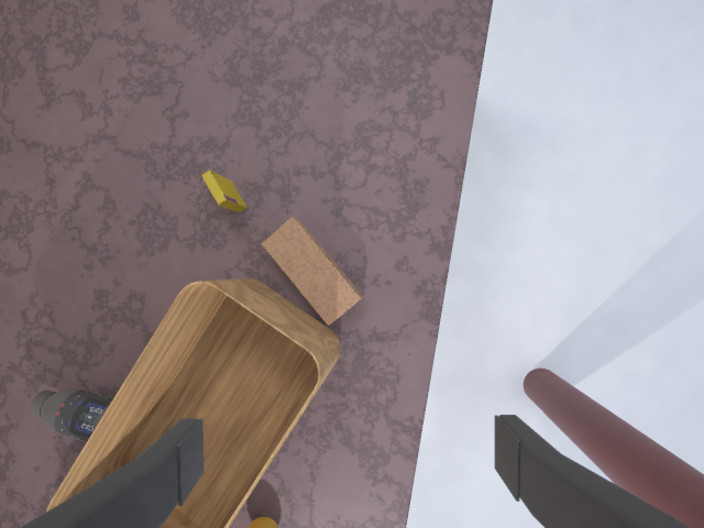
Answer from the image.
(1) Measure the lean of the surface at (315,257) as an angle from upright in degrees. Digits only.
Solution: 90
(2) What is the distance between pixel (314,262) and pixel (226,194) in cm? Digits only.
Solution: 12.2
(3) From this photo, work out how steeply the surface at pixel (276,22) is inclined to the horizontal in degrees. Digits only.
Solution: 0
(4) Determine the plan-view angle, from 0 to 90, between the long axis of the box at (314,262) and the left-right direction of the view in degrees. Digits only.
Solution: 50
